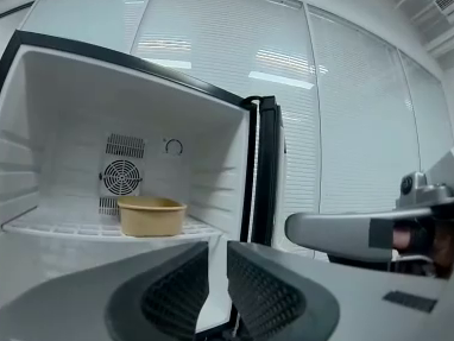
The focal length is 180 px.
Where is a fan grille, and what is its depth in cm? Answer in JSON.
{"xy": [121, 176], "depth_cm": 37.9}
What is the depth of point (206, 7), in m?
0.935
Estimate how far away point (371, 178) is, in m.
0.888
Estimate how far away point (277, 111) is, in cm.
31.3
